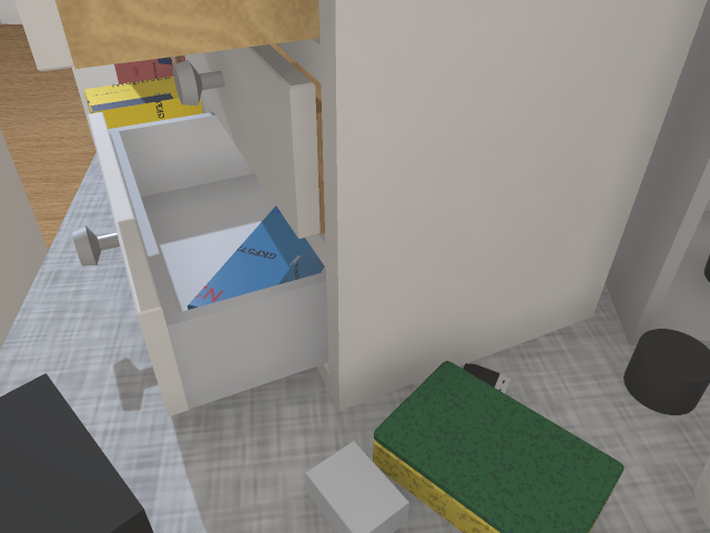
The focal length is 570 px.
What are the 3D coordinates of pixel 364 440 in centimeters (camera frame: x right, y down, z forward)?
(0.6, 10.3, 33.9)

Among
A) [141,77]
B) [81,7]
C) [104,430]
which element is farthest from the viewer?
[141,77]

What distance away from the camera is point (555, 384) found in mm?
374

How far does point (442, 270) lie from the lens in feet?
1.06

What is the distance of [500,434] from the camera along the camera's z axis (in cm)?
30.8

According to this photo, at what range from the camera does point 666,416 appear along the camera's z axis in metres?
0.35

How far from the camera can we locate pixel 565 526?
0.27 meters

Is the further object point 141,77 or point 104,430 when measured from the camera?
point 141,77

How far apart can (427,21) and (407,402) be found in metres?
0.20

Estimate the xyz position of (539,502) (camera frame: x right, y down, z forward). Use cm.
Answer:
(9.0, 11.4, 27.8)

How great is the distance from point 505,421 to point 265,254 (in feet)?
0.60

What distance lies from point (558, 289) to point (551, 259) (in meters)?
0.03

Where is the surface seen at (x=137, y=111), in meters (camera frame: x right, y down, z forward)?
(-0.203, -0.144, 0.533)

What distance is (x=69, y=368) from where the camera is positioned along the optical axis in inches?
15.00

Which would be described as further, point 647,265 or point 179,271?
point 179,271

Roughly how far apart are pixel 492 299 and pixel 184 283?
22.1 centimetres

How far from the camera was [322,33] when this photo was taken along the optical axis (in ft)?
0.75

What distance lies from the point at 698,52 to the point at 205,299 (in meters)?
0.33

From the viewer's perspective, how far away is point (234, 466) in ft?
1.06

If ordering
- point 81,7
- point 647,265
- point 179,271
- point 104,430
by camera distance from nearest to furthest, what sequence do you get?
point 81,7 → point 104,430 → point 647,265 → point 179,271

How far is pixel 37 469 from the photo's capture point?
0.25 meters

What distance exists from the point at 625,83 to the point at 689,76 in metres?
0.08

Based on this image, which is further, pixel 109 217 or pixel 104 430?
pixel 109 217
